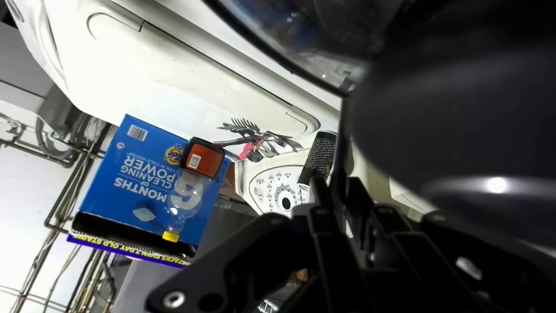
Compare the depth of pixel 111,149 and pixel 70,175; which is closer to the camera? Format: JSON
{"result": "pixel 111,149"}

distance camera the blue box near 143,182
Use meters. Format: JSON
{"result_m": 0.779}

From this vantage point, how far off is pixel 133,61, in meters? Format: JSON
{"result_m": 0.429}

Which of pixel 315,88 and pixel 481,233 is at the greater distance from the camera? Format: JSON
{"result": "pixel 315,88"}

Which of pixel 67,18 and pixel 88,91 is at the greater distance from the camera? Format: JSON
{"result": "pixel 88,91"}

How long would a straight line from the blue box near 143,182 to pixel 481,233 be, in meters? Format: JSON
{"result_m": 0.782}

